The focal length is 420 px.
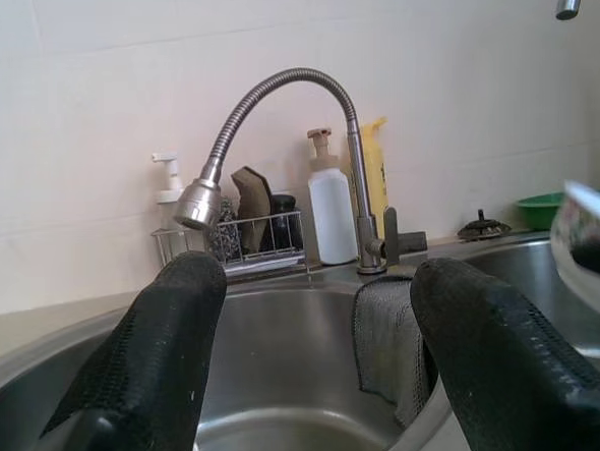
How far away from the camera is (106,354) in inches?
2.40

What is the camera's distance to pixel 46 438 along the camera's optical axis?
0.06 metres

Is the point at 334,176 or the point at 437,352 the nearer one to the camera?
the point at 437,352

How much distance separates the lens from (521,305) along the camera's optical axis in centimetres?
7.2

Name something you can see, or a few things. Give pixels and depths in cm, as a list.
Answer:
- white soap bottle (332, 213): 57.8 cm
- grey cloth (388, 340): 41.0 cm
- curved faucet (354, 142): 52.1 cm

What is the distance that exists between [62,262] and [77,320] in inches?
4.43

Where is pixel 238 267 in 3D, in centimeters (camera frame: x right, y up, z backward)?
(-8.0, -5.4, -55.0)

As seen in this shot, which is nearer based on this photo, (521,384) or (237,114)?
(521,384)

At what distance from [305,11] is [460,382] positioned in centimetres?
62.2

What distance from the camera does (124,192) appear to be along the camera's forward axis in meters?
0.58

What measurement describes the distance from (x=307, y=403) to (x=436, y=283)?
45.6 centimetres

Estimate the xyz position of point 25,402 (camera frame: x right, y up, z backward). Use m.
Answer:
(-0.236, -0.152, -0.365)

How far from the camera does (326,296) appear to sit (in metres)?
0.50

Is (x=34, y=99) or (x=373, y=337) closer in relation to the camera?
(x=373, y=337)

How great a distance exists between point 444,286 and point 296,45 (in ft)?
1.91

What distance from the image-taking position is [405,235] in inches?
24.84

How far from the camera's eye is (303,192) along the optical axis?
60.7cm

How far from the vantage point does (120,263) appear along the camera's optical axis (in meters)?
0.59
